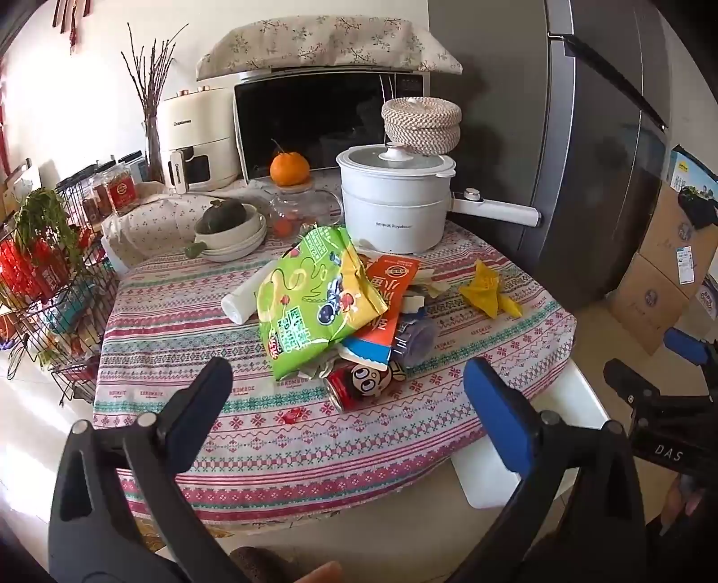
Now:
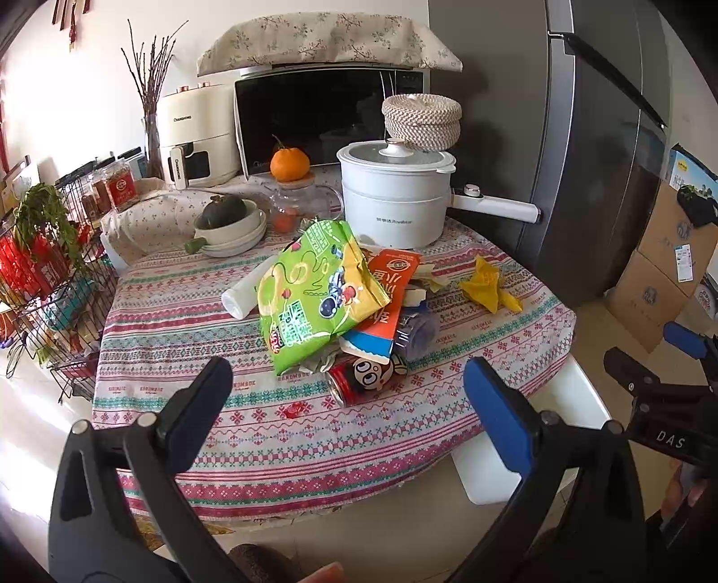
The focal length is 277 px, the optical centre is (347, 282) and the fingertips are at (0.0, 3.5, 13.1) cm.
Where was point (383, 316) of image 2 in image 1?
[381, 323]
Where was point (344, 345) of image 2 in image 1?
[342, 351]
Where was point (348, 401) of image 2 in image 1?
[347, 407]
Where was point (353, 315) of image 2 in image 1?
[351, 322]
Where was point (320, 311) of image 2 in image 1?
[318, 318]
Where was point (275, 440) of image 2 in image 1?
[273, 445]
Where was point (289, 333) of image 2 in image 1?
[288, 339]
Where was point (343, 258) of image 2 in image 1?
[341, 264]
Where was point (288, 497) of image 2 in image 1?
[286, 502]
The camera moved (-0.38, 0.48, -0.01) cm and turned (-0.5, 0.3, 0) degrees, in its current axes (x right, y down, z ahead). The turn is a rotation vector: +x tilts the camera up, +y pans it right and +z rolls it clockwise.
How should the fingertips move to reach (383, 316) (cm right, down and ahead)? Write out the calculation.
Same point in image 1: (381, 323)
Lens distortion: small
Without the rotation = (381, 323) rotated by (0.5, -0.3, 0) degrees = (379, 321)
Parallax in y = 321 - 316 = 5 px, too small to triangulate
Estimated depth ~ 28.1 cm
Right of the camera = (x - centre x) * depth / focal length = (383 - 347) * 28.1 / 277 = 3.7 cm
Down from the camera = (y - centre y) * depth / focal length = (316 - 282) * 28.1 / 277 = 3.4 cm
Offset = (right, down, depth) - fingertips = (3.7, 3.4, 28.1) - (0.0, 3.5, 13.1) = (3.7, -0.1, 15.0) cm
Is that point where the fingertips would close? no
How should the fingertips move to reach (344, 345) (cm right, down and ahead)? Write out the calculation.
Same point in image 1: (342, 351)
Lens distortion: small
Without the rotation = (342, 351) rotated by (0.5, -0.3, 0) degrees = (341, 348)
Parallax in x = 341 - 344 = -3 px, too small to triangulate
Estimated depth ~ 30.5 cm
Right of the camera = (x - centre x) * depth / focal length = (344 - 347) * 30.5 / 277 = -0.3 cm
Down from the camera = (y - centre y) * depth / focal length = (345 - 282) * 30.5 / 277 = 6.9 cm
Offset = (right, down, depth) - fingertips = (-0.3, 6.9, 30.5) - (0.0, 3.5, 13.1) = (-0.3, 3.4, 17.4) cm
Is that point where the fingertips would close? no
